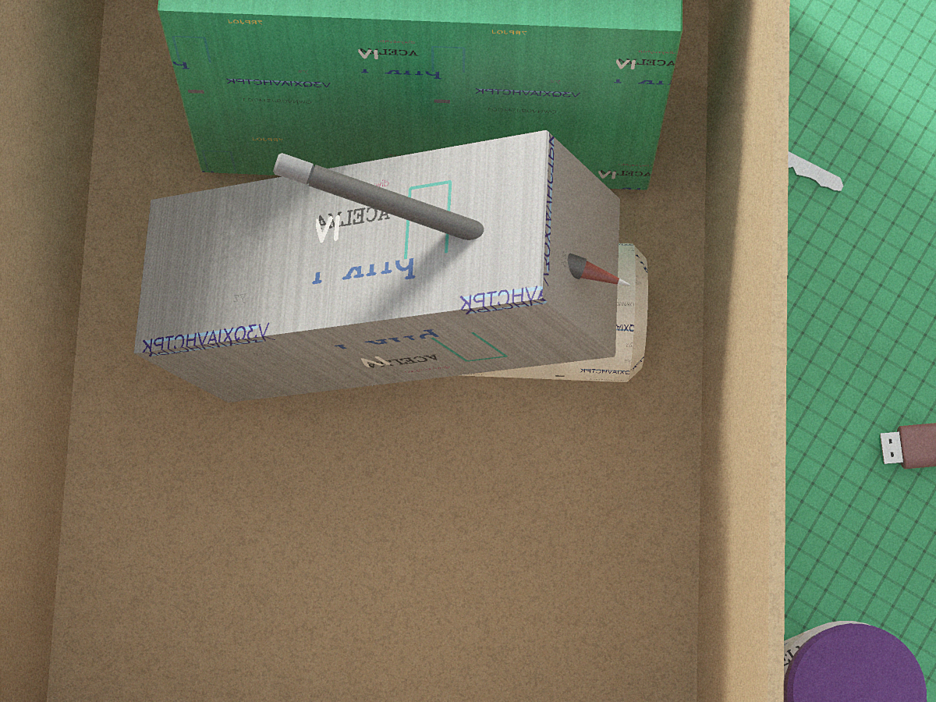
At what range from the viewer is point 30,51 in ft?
2.695

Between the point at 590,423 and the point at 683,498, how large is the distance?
0.054 metres

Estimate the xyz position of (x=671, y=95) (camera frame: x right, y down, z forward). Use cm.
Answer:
(9.7, -12.1, 96.3)

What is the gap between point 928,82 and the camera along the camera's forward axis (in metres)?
0.968

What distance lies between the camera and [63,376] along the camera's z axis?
91.2 cm

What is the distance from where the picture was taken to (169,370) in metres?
0.867

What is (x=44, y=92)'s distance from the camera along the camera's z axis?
849mm

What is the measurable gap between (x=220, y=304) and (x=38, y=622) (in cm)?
16.7

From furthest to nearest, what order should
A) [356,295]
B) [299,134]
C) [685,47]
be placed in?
[685,47] → [299,134] → [356,295]

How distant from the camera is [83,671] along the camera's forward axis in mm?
907

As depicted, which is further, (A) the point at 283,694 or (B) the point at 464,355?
(A) the point at 283,694

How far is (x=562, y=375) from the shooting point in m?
0.899

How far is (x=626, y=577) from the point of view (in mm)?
916

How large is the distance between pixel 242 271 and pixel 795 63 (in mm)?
302

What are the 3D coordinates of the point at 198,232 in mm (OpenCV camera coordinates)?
(-113, -50, 852)

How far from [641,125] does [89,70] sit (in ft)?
0.853

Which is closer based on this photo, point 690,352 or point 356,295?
point 356,295

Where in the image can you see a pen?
(409,209)
